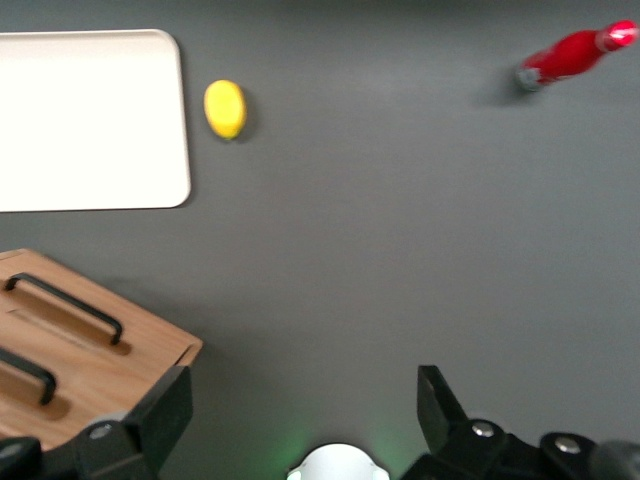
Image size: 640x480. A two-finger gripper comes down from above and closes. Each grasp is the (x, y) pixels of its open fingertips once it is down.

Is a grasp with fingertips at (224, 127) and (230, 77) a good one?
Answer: No

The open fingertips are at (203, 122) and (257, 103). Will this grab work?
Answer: Yes

